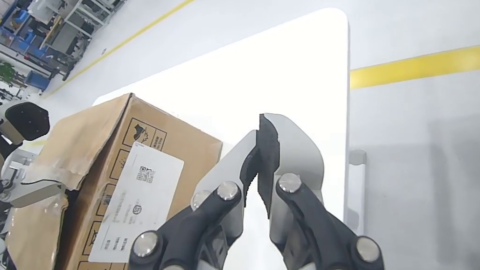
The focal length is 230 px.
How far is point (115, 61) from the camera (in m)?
2.958
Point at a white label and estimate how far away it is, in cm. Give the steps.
Pixel: (138, 207)
Endpoints: (118, 262), (159, 151)
Size in pixels = sqrt((159 - 118)^2 + (262 - 151)^2) = 118 px
Physical size ≈ 13.3 cm
Distance from the camera = focal length * physical size / size in pixels = 230 * 13.3 / 118 = 25.9 cm
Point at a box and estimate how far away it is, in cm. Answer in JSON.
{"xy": [51, 237], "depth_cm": 22.1}
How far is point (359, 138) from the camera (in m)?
0.861
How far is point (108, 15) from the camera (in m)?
4.244
